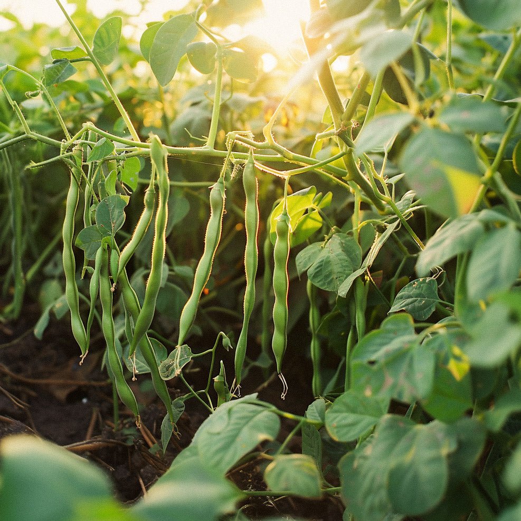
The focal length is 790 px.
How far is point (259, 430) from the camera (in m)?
0.45
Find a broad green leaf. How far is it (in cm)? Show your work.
Location: (419, 470)
Endpoints: (407, 514), (433, 421)
Size in the image = √((433 - 407)² + (514 - 421)²) = 97 px
Physical size ≈ 4.9 cm
Depth = focal length · physical size / size in the image = 790 · 4.9 / 97 = 39.9 cm
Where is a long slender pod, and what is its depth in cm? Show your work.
Location: (249, 259)
Endpoints: (238, 386), (252, 153)
Size in the image = √((252 - 238)² + (386 - 153)²) = 233 px
Physical size ≈ 16.0 cm
Depth = focal length · physical size / size in the image = 790 · 16.0 / 233 = 54.2 cm
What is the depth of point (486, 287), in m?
0.38
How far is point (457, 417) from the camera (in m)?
0.42
